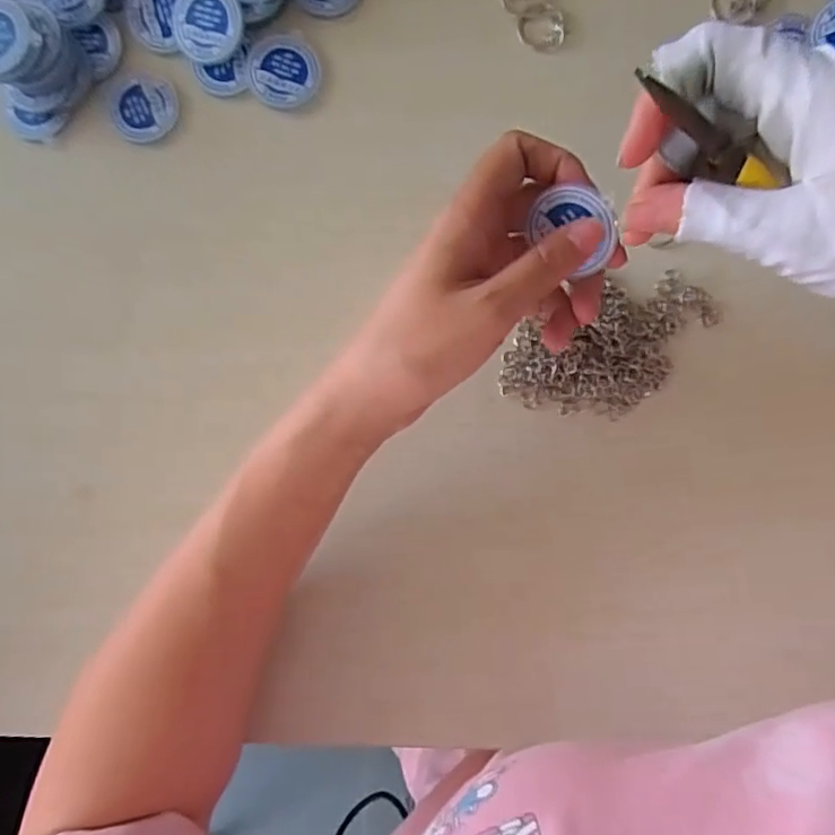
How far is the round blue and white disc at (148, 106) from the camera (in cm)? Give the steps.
Opposite edges: (110, 109), (179, 109)
Real span ≈ 3.6 cm
Span in the image = 179 - 110 = 69 px
Focal length ≈ 640 px
Depth = focal length * real span / span in the image = 640 * 3.6 / 69 = 33.4 cm
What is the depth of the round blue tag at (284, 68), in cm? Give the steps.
Opposite edges: (285, 34), (285, 111)
Real span ≈ 4.0 cm
Span in the image = 111 - 34 = 77 px
Depth = focal length * real span / span in the image = 640 * 4.0 / 77 = 33.2 cm
